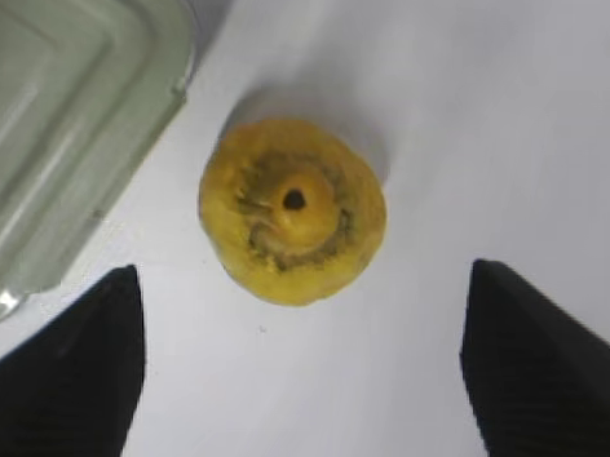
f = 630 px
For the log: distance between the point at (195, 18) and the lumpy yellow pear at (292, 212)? Best guess: 112 mm.
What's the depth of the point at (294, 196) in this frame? 189 mm from the camera.
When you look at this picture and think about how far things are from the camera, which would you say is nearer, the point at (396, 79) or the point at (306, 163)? I'd say the point at (306, 163).
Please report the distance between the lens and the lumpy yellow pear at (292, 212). The camera is 189 mm from the lumpy yellow pear at (292, 212).
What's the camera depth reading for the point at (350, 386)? Approximately 307 mm.
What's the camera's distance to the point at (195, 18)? 255 mm or so.
